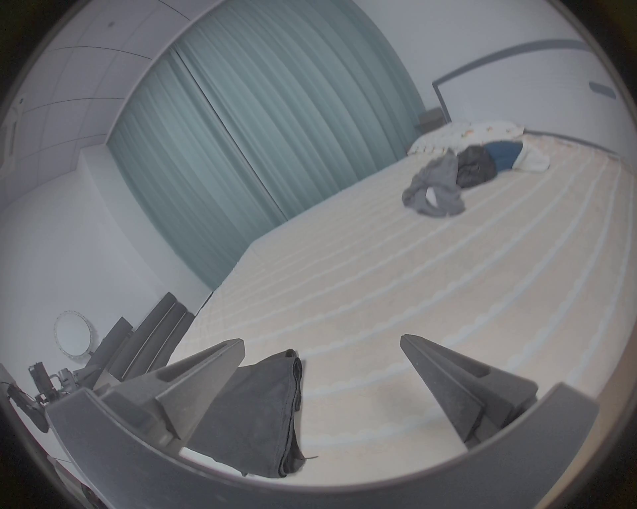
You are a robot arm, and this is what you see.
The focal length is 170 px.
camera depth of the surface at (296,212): 163 centimeters
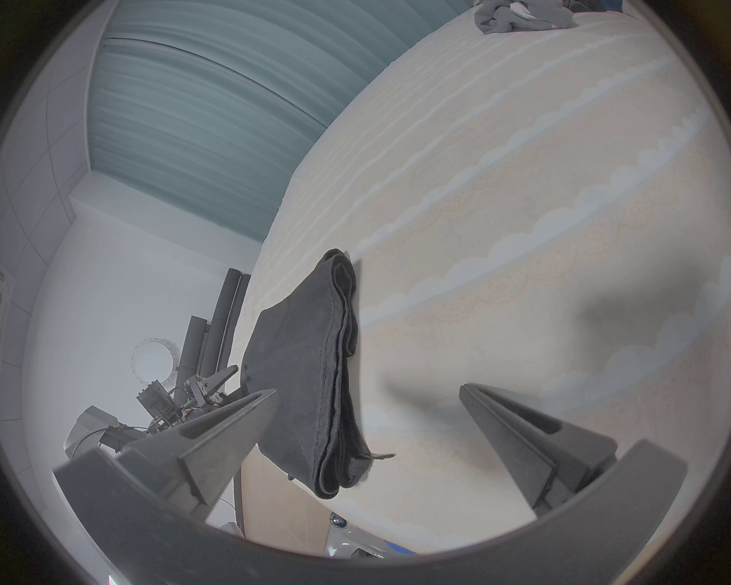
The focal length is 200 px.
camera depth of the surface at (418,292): 13 centimeters
